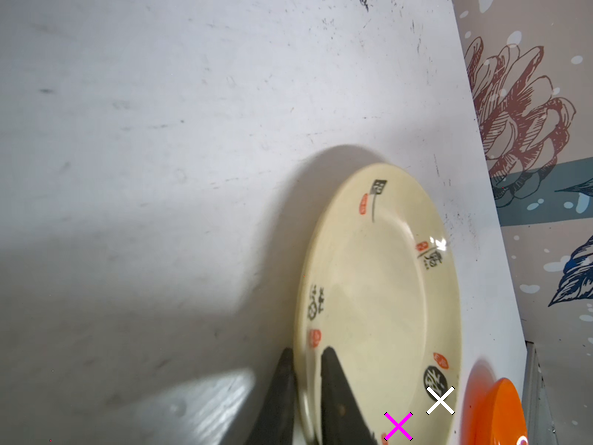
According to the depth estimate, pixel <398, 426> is 13.5 cm from the camera.
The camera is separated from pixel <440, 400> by 14.9 cm.
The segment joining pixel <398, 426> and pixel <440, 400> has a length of 3.5 cm.
